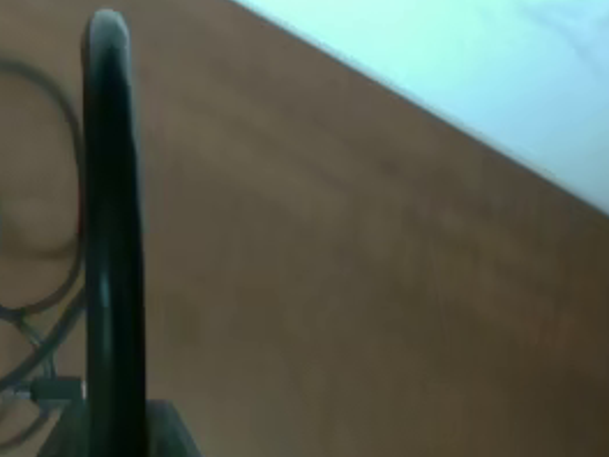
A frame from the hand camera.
What's the distance to the surface at (266, 257) from the camera position? Measure in inches. Return JSON. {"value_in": 22.0}
what is distance of the surface at (367, 148) to the camera
Measure in inches. Return JSON. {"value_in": 25.0}
Depth to the surface at (222, 441), please. Measure in inches. Return JSON. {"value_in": 19.6}
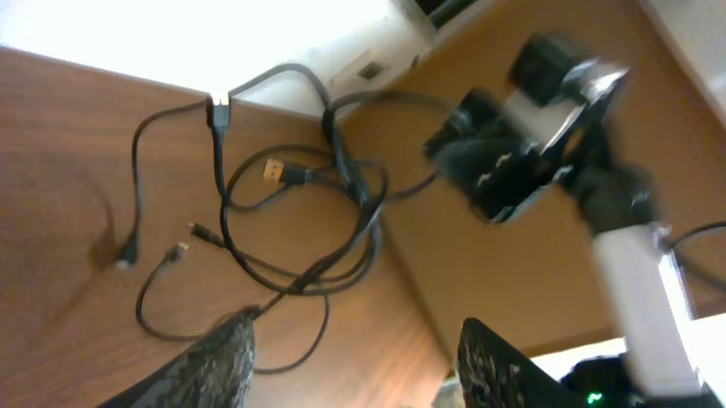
What's the distance to the surface at (259, 287) from the camera position? Measure in inches. Return JSON. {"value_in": 23.9}
what is distance of the surface at (422, 387) to the camera
Measure in inches. Return JSON. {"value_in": 33.9}
Depth to the surface at (226, 16), please. Measure in inches. Return JSON. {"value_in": 22.6}
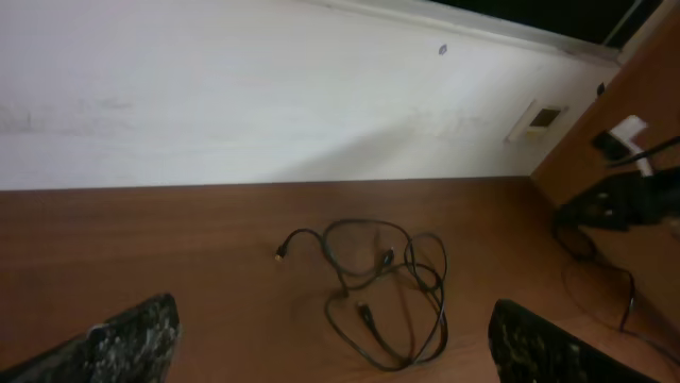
What's the distance to the surface at (638, 257) from the camera position? Measure in inches. Return JSON. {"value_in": 34.0}
what is distance of the surface at (67, 137) to the camera
Measure in inches. Return JSON. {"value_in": 20.6}
Depth to the surface at (551, 52), please. Measure in inches. Return JSON. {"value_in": 29.2}
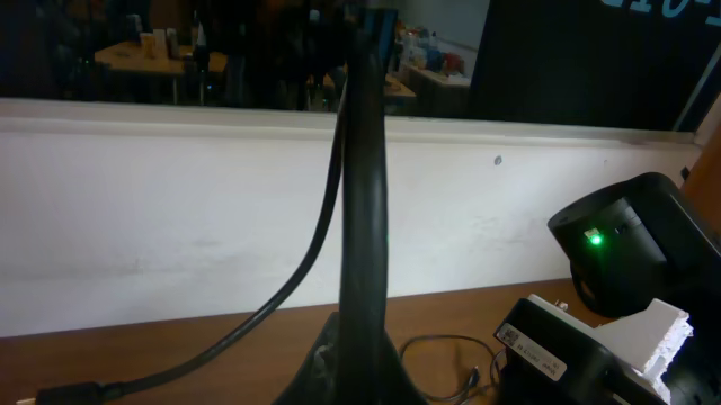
What's the distance to the surface at (115, 264) from the camera position? Measure in inches. Return JSON. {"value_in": 23.5}
what is distance of the surface at (110, 32) to the camera
Measure in inches. Return JSON. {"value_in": 20.0}
Depth to the surface at (664, 104), please. Measure in inches. Return JSON. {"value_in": 33.3}
